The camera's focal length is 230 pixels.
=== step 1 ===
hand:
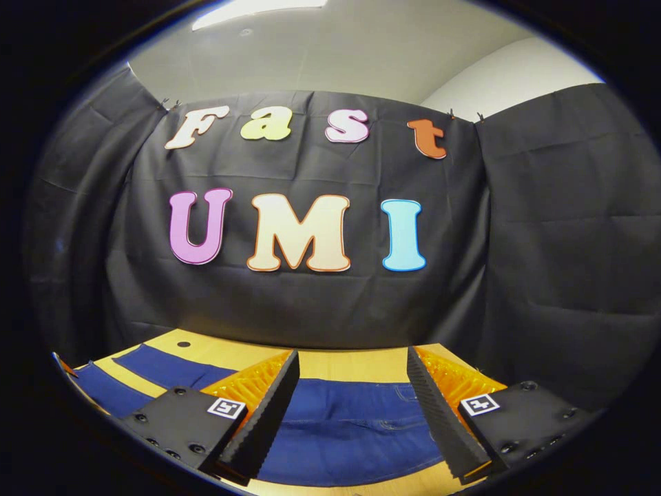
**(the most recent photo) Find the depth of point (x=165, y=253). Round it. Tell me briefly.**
About 69 cm from the camera.

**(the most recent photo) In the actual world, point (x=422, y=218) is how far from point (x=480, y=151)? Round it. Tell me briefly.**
The distance is about 72 cm.

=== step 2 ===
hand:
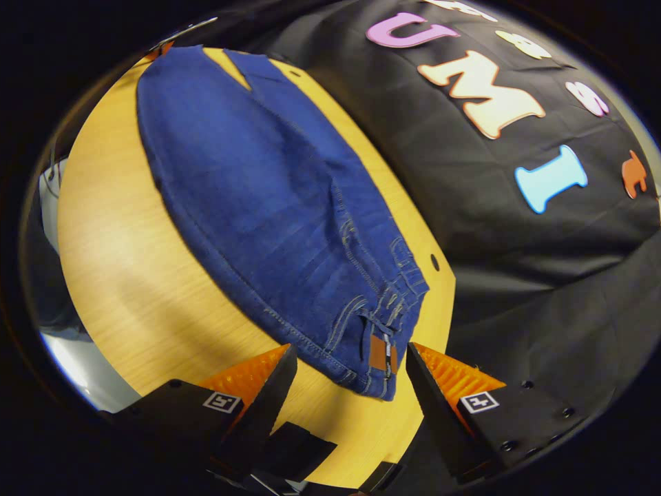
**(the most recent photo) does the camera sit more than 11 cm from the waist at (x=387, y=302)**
Yes

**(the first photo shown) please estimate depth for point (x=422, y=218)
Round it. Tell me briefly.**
About 81 cm from the camera.

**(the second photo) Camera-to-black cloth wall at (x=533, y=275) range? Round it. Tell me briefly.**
It's about 54 cm away.

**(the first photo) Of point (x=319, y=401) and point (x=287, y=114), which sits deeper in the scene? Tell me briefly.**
Point (x=287, y=114) is farther.

